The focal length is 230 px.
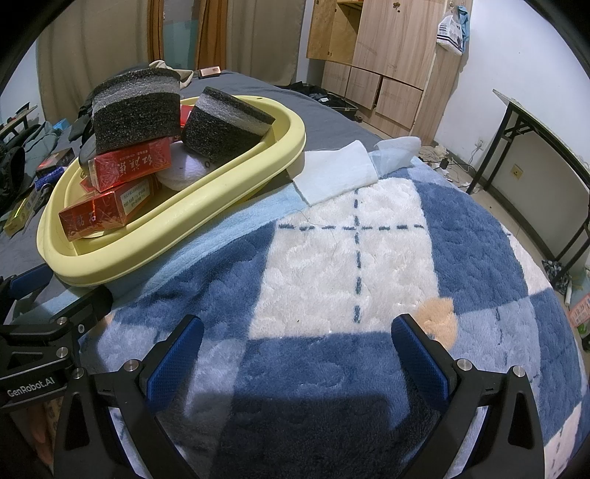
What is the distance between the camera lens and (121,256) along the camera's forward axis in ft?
0.34

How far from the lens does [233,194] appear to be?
150 millimetres

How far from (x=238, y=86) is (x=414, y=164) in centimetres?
39.6

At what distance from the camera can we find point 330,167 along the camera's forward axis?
17.1 centimetres

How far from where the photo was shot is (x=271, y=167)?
167 millimetres

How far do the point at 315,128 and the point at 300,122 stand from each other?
5.6cm

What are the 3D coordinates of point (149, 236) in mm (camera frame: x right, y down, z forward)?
(-86, -8, 114)

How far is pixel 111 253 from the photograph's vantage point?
0.334 ft

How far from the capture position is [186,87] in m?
0.41

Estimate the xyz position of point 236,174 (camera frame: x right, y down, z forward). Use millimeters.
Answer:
(-43, -54, 154)

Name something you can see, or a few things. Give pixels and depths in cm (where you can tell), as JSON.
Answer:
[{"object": "blue-and-white plush blanket", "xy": [369, 258]}, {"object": "pale blue towel", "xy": [332, 173], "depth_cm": 16.6}]

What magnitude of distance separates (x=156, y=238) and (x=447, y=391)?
0.15m

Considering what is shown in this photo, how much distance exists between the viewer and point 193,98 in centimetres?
25.2

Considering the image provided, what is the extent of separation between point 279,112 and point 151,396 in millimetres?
271

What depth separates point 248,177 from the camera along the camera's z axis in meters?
0.15
